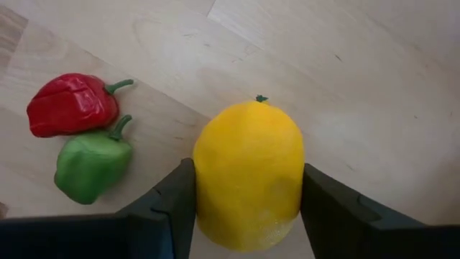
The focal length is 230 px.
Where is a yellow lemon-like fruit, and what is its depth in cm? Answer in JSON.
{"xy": [247, 173], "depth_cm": 8.6}
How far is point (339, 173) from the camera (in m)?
0.139
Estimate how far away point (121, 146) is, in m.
0.116
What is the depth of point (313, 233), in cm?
8.6
